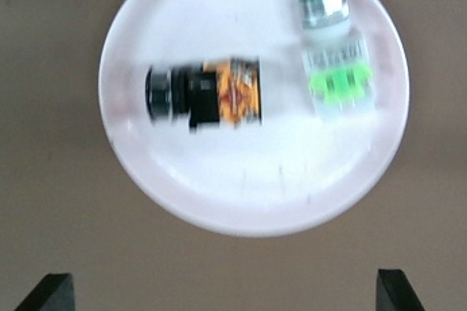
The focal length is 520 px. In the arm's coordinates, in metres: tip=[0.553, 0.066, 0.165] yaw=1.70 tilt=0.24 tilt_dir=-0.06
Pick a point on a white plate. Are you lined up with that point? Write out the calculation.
White plate: pixel (279, 175)
Spot straight below the gripper: (254, 112)
Offset right in the picture ≈ 0.014 m
Offset up in the picture ≈ -0.054 m
Picture right, in the arm's axes = (cos(yaw), sin(yaw)) = (cos(1.70), sin(1.70)) = (-0.129, 0.992)
Picture up, in the arm's axes = (-sin(yaw), cos(yaw)) = (-0.992, -0.129)
Move = offset right * picture right + offset up * picture up = 0.014 * (-0.129, 0.992) + (-0.054) * (-0.992, -0.129) = (0.052, 0.021) m
Goal = tip + move = (0.553, 0.066) + (0.052, 0.021) = (0.605, 0.087) m
Distance to move = sqrt(0.052^2 + 0.021^2) = 0.056 m
Lined up (within 0.02 m)? 0.056 >= 0.02, so no
